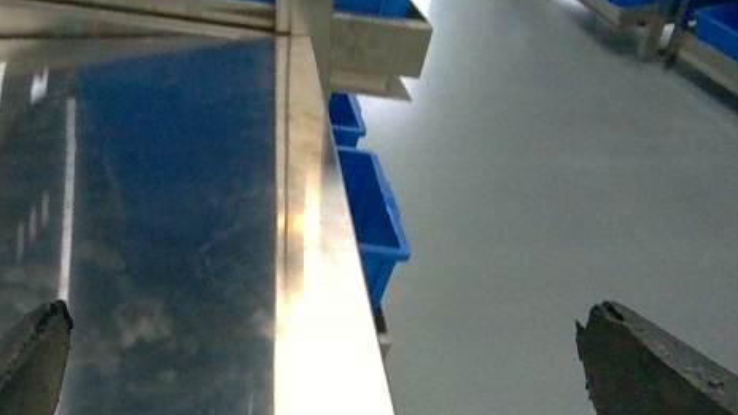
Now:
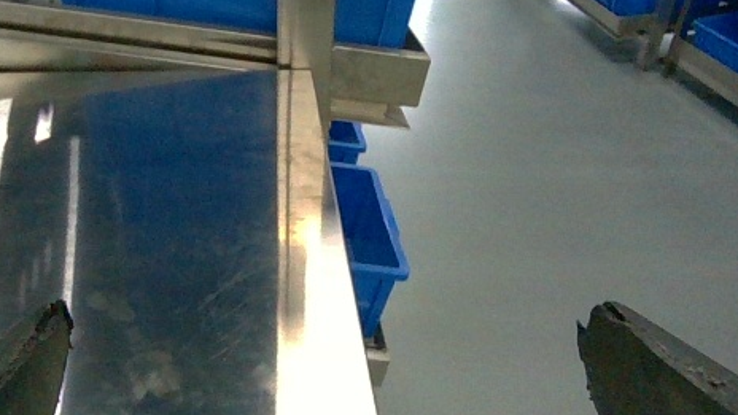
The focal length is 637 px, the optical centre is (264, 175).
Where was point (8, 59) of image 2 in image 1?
[0, 26]
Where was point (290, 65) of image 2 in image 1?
[289, 32]
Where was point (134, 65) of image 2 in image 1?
[129, 33]
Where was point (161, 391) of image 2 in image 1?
[152, 337]
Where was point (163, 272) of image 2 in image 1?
[155, 223]
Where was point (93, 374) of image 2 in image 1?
[80, 320]
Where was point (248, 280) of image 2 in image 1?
[245, 231]
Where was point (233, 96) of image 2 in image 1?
[230, 60]
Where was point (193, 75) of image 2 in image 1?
[189, 42]
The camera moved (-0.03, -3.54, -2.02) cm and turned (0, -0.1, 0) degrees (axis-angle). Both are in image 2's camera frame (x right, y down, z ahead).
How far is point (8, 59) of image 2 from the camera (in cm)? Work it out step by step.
Same point in image 1: (0, 26)
Lens distortion: small
Corrected for the turn = (0, 26) rotated by (0, 0.1, 0) degrees = (1, 26)
Shift in y = 26 - 59 = -33 px
Pixels from centre = 26 - 175 = -149 px
Depth = (focal length · move down - pixels from centre · move ahead) / shift = (637 · (-3.54) - (-149) · (-2.02)) / (-33) = (-2254.98 - 300.98) / (-33) = -2555.96 / (-33) = 77.5 cm
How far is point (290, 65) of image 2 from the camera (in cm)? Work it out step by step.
Same point in image 1: (289, 32)
Lens distortion: small
Corrected for the turn = (289, 32) rotated by (0, 0.1, 0) degrees = (290, 32)
Shift in y = 32 - 65 = -33 px
Pixels from centre = 32 - 175 = -143 px
Depth = (focal length · move down - pixels from centre · move ahead) / shift = (637 · (-3.54) - (-143) · (-2.02)) / (-33) = (-2254.98 - 288.86) / (-33) = -2543.84 / (-33) = 77.1 cm
